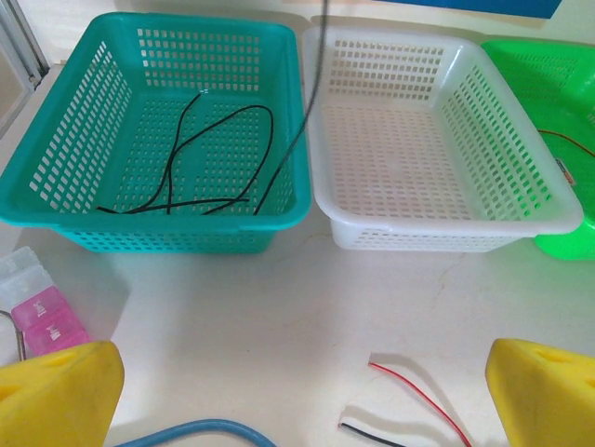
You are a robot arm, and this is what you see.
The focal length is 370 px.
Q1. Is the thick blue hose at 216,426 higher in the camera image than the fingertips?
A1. no

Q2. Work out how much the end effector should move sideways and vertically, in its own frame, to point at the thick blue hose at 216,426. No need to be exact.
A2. 7 cm to the left and 21 cm down

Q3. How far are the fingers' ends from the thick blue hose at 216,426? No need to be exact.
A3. 26 cm

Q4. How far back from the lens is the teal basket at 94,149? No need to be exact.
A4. 42 cm

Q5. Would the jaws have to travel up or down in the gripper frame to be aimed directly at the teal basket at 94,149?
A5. down

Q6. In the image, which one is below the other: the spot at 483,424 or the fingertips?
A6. the spot at 483,424

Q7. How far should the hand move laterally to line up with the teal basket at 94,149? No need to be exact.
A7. 24 cm to the left

